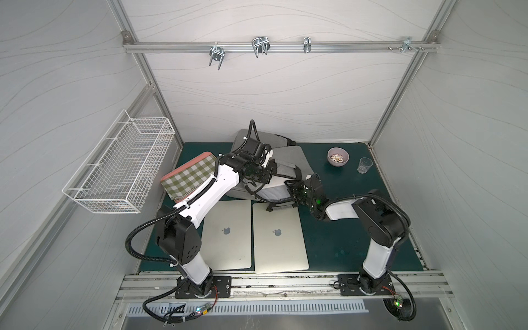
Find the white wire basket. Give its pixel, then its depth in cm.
(118, 175), 69.7 cm
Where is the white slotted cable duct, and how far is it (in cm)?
(245, 308), 71.8 cm
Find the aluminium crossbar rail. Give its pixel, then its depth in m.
(127, 47), 0.783 m
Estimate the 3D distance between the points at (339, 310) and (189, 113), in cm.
111.4
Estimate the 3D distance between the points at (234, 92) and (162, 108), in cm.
38.2
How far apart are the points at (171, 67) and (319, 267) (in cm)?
106.6
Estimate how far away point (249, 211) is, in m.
0.937
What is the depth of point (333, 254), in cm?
83.0
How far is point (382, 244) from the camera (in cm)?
51.1
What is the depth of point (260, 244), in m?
0.850
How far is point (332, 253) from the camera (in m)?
0.833
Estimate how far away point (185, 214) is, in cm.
45.4
